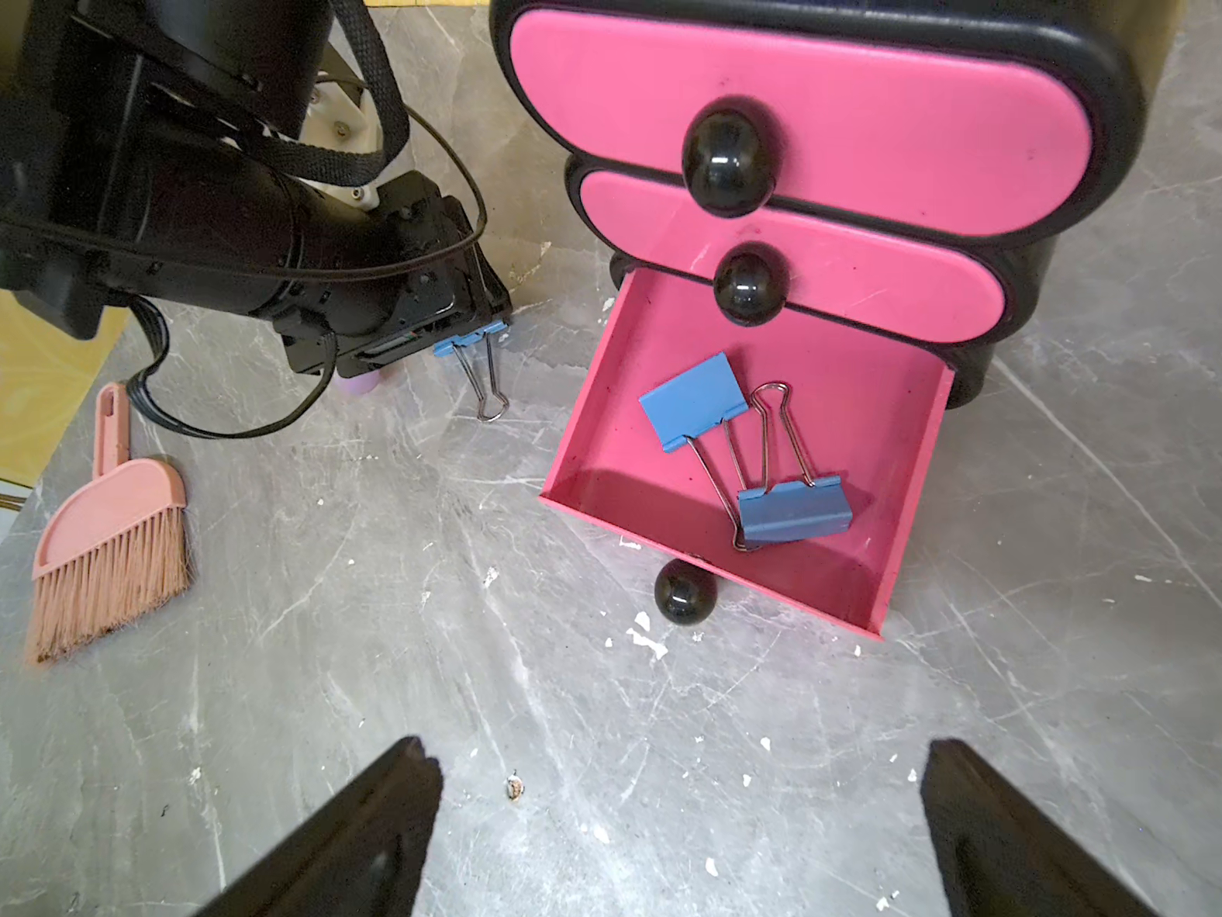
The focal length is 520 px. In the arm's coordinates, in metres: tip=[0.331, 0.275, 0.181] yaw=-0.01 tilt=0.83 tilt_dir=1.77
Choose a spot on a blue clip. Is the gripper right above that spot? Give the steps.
Blue clip: pixel (698, 399)
Where the gripper would land: (753, 704)
Gap right in the image: about -0.020 m
Gap up in the image: about 0.142 m
Image right, in the arm's axes = (cos(yaw), sin(yaw)) = (cos(-0.01), sin(-0.01)) = (1.000, -0.010)
Image up, in the arm's axes = (-sin(yaw), cos(yaw)) = (0.010, 1.000)
Move = gap right * image right + gap up * image up = -0.020 * (1.000, -0.010) + 0.142 * (0.010, 1.000) = (-0.019, 0.142) m
Goal = tip + move = (0.331, 0.275) + (-0.019, 0.142) = (0.312, 0.417) m
Distance to move = sqrt((-0.019)^2 + 0.142^2) = 0.143 m
Lined up (within 0.02 m)? 0.143 >= 0.02, so no
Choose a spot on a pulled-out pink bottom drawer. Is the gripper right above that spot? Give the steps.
Pulled-out pink bottom drawer: pixel (868, 382)
Where the gripper would land: (753, 704)
Gap right in the image: about 0.068 m
Gap up in the image: about 0.147 m
Image right, in the arm's axes = (cos(yaw), sin(yaw)) = (cos(-0.01), sin(-0.01)) = (1.000, -0.010)
Image up, in the arm's axes = (-sin(yaw), cos(yaw)) = (0.010, 1.000)
Move = gap right * image right + gap up * image up = 0.068 * (1.000, -0.010) + 0.147 * (0.010, 1.000) = (0.069, 0.146) m
Goal = tip + move = (0.331, 0.275) + (0.069, 0.146) = (0.400, 0.421) m
Distance to move = sqrt(0.069^2 + 0.146^2) = 0.161 m
Lined up (within 0.02 m)? 0.161 >= 0.02, so no
